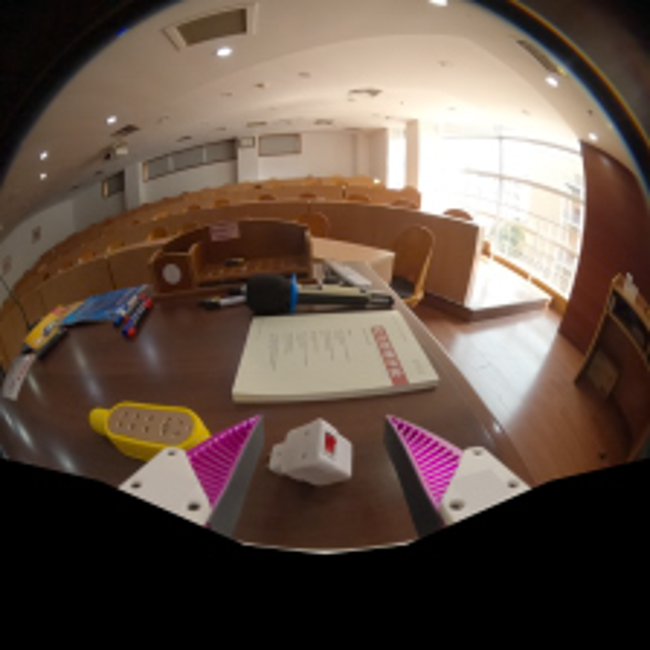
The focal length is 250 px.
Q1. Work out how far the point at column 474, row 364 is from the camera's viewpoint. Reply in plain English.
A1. The photo places the point at column 474, row 364 at a depth of 1.73 m.

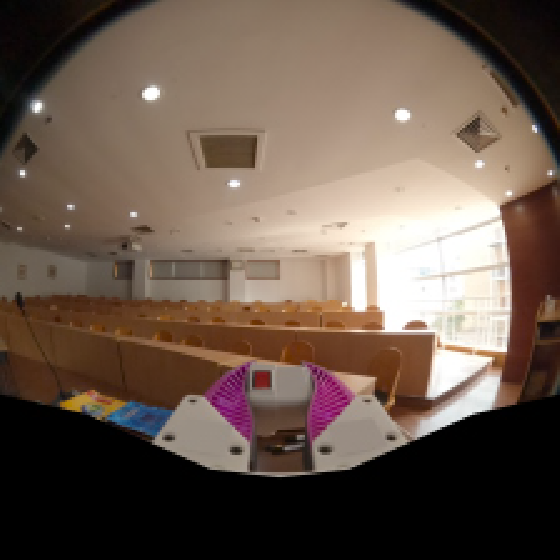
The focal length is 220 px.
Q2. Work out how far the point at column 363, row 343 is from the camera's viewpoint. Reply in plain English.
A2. The photo places the point at column 363, row 343 at a depth of 2.39 m.

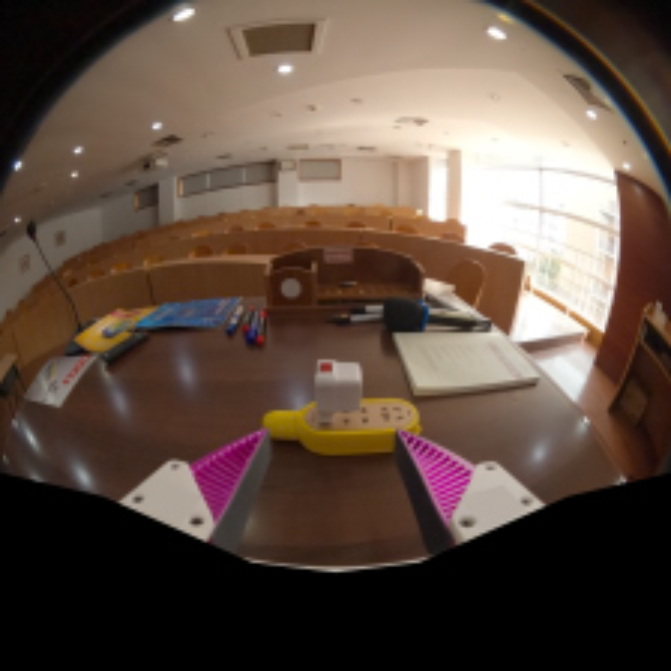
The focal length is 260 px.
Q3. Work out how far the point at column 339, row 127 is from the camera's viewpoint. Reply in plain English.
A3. The photo places the point at column 339, row 127 at a depth of 3.22 m.

